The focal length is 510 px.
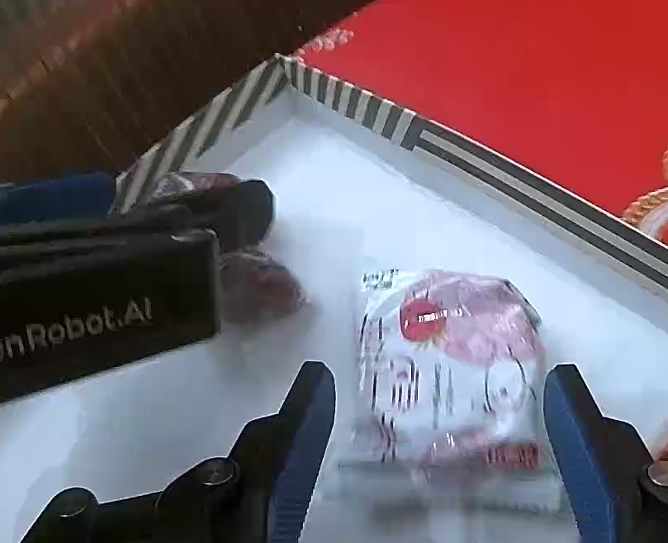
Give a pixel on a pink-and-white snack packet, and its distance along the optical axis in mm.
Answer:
(452,369), 134 mm

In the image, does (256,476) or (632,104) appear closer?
(256,476)

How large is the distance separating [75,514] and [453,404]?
0.316 feet

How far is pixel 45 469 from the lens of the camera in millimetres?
189

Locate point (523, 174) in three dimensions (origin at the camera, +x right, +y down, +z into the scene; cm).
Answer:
(5.7, -2.9, 14.4)

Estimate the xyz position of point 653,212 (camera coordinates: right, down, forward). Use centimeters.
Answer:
(11.8, -2.2, 16.2)

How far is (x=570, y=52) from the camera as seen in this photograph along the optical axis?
0.226 meters

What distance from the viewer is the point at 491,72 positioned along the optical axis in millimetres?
234

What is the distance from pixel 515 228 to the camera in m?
0.165

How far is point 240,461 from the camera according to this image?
88 mm

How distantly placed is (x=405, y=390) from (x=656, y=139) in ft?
0.499

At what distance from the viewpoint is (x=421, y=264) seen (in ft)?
0.589

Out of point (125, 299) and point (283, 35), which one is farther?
point (283, 35)

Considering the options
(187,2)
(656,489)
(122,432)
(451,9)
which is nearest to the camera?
(656,489)

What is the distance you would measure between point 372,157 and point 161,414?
138mm

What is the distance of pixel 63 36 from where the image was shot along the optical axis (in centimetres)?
38.3

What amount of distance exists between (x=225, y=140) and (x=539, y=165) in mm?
148

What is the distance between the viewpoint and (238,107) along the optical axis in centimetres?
23.6
